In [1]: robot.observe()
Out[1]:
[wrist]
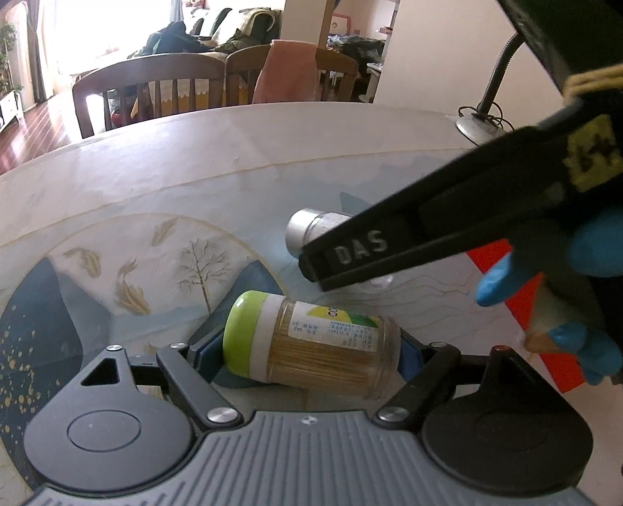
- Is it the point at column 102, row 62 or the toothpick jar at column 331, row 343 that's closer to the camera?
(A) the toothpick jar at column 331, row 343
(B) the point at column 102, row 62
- (A)
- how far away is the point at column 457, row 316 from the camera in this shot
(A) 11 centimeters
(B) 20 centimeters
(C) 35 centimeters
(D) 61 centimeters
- (B)
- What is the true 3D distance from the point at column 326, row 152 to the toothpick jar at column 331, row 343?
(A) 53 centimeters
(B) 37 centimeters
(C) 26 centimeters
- (C)
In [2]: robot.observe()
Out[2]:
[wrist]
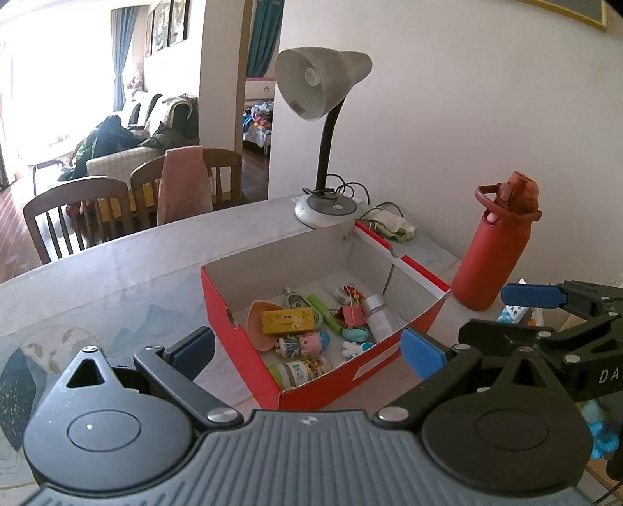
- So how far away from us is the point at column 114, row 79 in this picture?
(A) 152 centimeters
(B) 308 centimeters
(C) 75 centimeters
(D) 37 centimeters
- (B)
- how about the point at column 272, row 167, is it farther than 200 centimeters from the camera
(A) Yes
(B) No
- (B)
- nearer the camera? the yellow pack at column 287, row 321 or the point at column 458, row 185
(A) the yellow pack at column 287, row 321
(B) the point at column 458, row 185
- (A)
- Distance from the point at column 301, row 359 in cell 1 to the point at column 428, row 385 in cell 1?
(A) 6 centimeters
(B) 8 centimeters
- (A)
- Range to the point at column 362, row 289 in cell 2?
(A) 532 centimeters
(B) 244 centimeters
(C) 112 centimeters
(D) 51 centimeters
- (D)
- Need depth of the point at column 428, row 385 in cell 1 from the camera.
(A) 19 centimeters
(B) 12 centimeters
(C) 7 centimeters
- (C)
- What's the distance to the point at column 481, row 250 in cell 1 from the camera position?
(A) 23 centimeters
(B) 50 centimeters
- (A)
